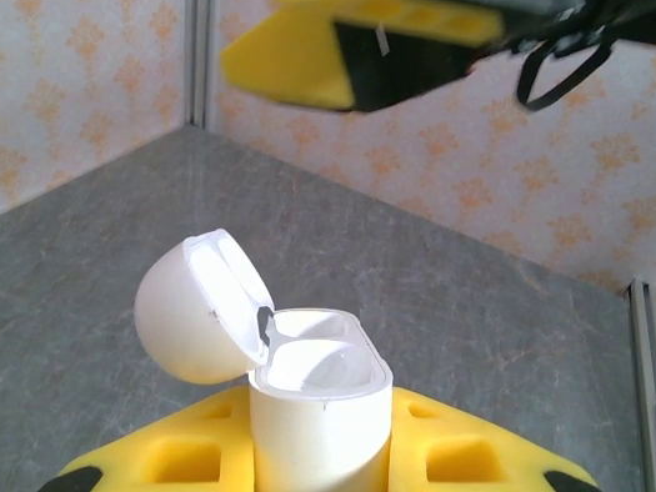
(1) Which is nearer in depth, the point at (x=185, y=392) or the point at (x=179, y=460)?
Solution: The point at (x=179, y=460)
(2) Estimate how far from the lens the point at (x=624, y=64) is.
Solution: About 56.7 cm
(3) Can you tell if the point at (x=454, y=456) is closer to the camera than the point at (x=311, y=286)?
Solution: Yes
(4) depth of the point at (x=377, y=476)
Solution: About 6.8 cm
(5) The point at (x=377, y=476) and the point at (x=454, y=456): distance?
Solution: About 1.1 cm
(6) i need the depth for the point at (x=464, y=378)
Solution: About 49.3 cm
